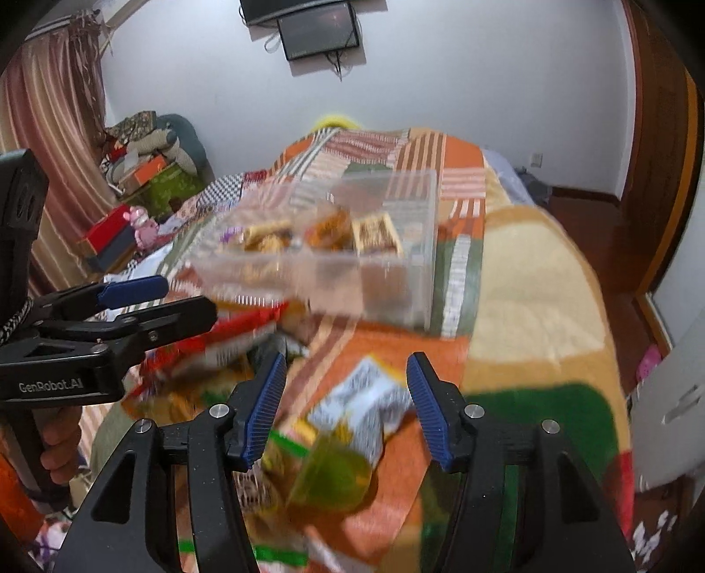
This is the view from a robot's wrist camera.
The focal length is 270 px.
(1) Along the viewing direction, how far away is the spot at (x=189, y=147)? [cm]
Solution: 135.7 cm
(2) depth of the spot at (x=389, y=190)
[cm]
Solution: 29.9 cm
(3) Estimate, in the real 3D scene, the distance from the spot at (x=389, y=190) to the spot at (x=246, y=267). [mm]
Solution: 182 mm
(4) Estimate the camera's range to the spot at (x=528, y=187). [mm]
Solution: 1128 mm
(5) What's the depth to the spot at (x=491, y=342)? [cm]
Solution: 19.7 cm
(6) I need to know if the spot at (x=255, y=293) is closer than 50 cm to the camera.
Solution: Yep
